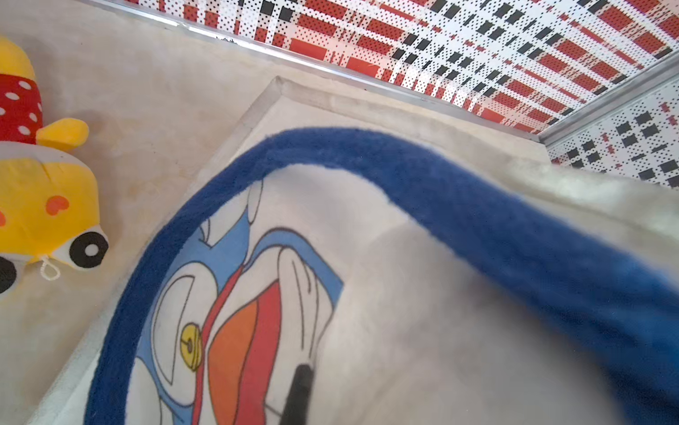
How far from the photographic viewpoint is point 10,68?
24.6cm

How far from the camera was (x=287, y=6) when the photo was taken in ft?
1.55

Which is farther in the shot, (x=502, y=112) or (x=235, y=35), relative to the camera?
(x=502, y=112)

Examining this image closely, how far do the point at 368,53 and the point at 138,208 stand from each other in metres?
0.47

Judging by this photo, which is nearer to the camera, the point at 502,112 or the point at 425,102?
the point at 425,102

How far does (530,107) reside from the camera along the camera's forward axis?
762 mm

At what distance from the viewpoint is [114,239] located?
289mm

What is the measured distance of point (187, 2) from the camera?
1.440 feet

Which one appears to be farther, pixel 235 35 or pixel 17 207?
pixel 235 35

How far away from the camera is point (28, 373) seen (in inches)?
8.96

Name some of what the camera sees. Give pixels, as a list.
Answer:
- blue handle (484,207)

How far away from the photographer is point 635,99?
0.72 m

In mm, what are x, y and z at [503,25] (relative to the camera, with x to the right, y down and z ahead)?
(287, -310, 559)

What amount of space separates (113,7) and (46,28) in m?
0.09

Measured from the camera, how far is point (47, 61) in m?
0.31

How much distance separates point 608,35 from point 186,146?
2.508 ft

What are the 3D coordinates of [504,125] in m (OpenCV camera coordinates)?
(0.406, -0.203, 0.786)

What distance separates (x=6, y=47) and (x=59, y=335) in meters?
0.25
